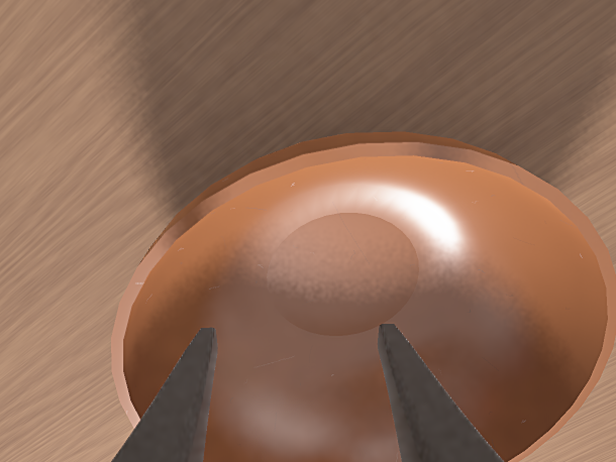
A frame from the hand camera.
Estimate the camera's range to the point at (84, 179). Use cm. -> Around 15.5 centimeters.
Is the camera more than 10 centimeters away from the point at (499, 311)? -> Yes.
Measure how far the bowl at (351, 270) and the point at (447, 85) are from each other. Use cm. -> Around 6.8 centimeters.
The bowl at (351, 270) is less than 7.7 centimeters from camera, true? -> No.
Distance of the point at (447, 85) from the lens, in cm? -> Around 14.9 centimeters.
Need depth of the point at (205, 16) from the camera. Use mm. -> Around 134 millimeters.
